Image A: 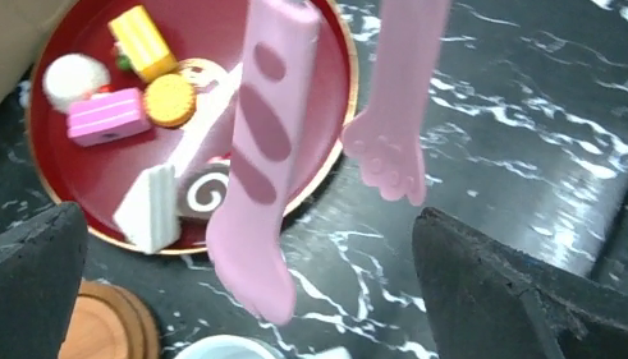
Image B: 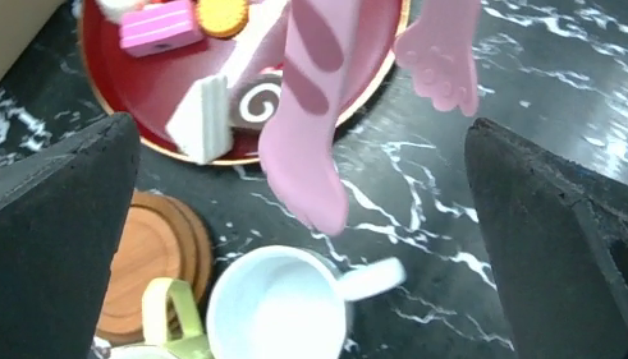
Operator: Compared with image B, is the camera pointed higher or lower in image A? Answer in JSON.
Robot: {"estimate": "higher"}
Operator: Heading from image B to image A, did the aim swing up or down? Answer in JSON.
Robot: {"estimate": "up"}
